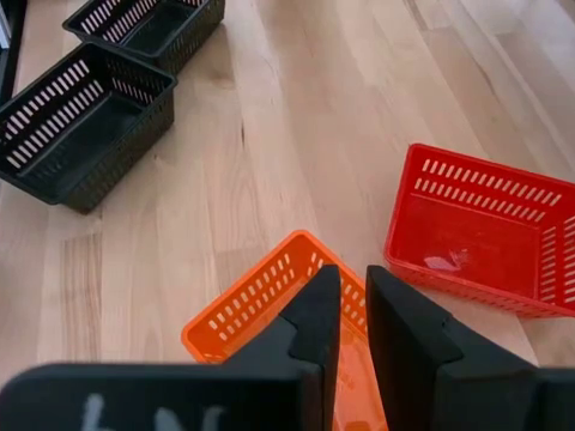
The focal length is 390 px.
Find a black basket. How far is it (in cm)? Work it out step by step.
Location: (62, 141)
Edges: (32, 84), (125, 171)
Size in the image = √((125 − 32)² + (171 − 84)²) = 127 px
Real size ≈ 11.7 cm
Depth = focal length × real size ÷ size in the image = 390 × 11.7 ÷ 127 = 35.9 cm
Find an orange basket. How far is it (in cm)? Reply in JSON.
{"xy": [238, 315], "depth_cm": 28.4}
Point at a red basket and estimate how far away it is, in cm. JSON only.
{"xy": [491, 238], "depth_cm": 34.9}
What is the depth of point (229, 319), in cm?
27.8
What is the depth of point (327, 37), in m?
0.471
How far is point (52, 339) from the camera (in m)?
0.294
